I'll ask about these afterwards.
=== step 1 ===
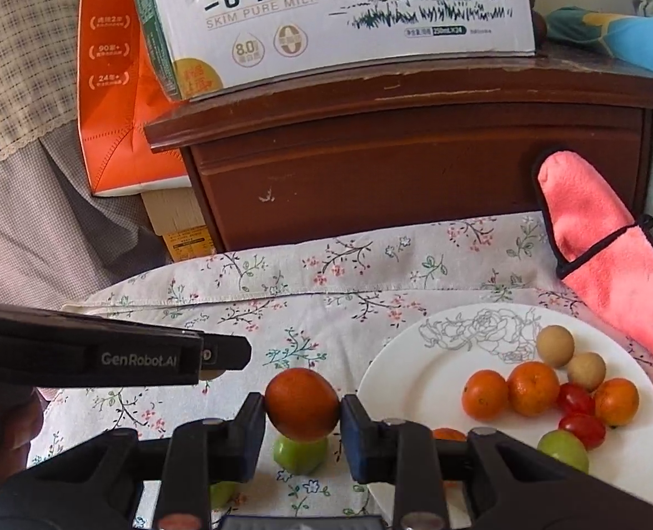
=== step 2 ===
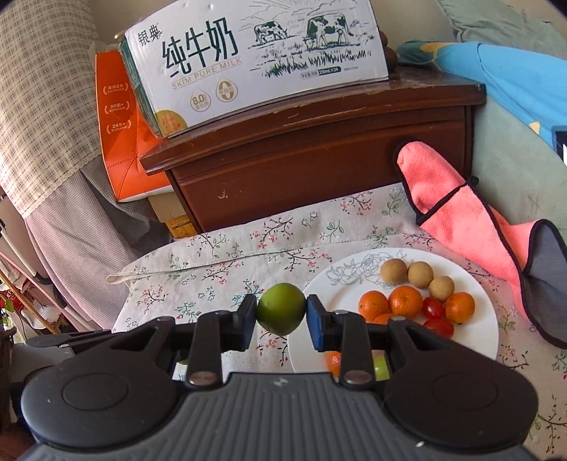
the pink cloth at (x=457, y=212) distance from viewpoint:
27.5cm
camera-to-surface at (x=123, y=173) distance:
44.2cm
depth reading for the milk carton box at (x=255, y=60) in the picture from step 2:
29.1cm
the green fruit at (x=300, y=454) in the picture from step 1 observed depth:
20.7cm
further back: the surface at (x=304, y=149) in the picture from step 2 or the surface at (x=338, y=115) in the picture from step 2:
The surface at (x=304, y=149) in the picture from step 2
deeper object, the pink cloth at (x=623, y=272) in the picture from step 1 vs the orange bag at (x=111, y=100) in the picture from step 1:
The orange bag
